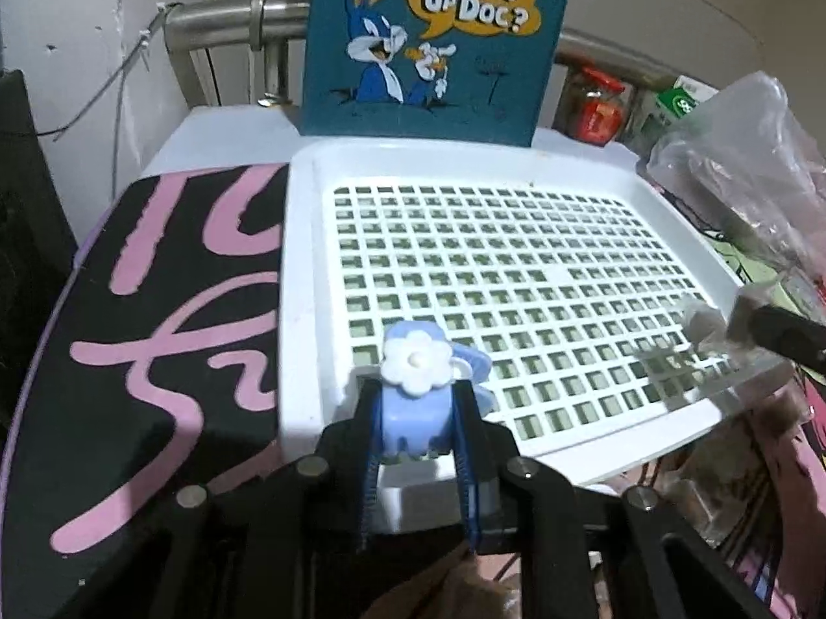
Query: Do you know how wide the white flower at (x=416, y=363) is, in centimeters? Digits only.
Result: 2.0
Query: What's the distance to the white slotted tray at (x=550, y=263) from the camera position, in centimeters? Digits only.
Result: 24.9
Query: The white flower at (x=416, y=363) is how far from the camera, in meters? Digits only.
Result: 0.113
